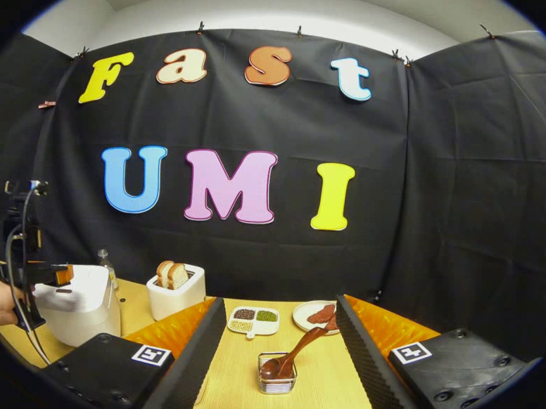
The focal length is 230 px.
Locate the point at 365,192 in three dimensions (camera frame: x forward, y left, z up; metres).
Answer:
(0.882, -0.386, 0.053)

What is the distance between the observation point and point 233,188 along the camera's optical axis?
32.74 inches

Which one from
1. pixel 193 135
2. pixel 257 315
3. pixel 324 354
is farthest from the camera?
pixel 193 135

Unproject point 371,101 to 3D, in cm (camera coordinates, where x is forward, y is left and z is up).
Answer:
(88.7, -46.4, 55.3)

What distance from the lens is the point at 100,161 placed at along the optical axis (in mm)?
757

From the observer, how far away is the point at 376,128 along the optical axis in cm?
89.0

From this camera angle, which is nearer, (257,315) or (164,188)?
(257,315)

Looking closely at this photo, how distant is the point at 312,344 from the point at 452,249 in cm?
63.0

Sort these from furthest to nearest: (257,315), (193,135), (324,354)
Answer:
1. (193,135)
2. (257,315)
3. (324,354)

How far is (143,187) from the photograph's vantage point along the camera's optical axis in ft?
2.627

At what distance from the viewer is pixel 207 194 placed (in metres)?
0.829

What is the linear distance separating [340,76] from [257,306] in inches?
45.94

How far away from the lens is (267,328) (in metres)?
0.582

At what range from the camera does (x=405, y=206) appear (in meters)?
0.879

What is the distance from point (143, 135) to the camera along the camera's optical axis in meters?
0.779

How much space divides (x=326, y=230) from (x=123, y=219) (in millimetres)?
856

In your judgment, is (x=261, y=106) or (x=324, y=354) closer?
(x=324, y=354)

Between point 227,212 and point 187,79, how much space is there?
2.225 feet

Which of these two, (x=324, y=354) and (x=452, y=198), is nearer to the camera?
(x=324, y=354)

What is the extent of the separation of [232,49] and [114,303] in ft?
3.981

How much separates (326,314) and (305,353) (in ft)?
0.639

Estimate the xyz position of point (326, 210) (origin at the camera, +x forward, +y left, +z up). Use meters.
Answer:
(0.866, -0.208, -0.027)

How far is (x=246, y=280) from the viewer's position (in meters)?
0.862
